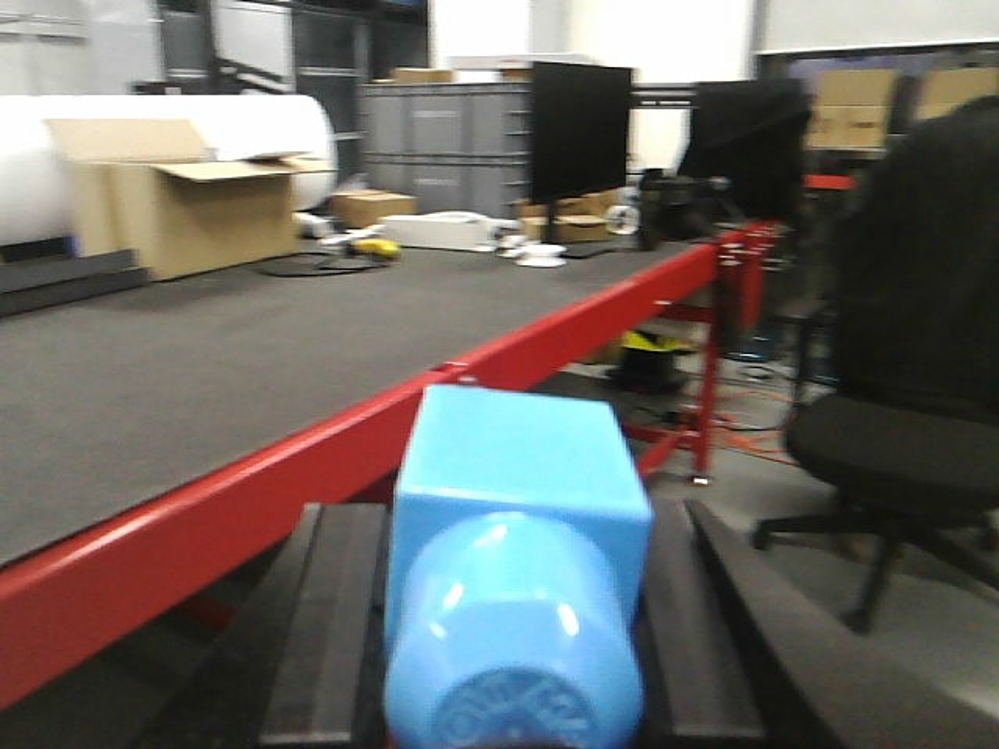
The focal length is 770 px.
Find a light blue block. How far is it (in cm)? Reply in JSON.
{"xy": [519, 517], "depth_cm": 8.8}
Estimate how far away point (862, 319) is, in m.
1.99
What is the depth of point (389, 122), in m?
2.49
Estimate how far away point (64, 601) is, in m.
0.63
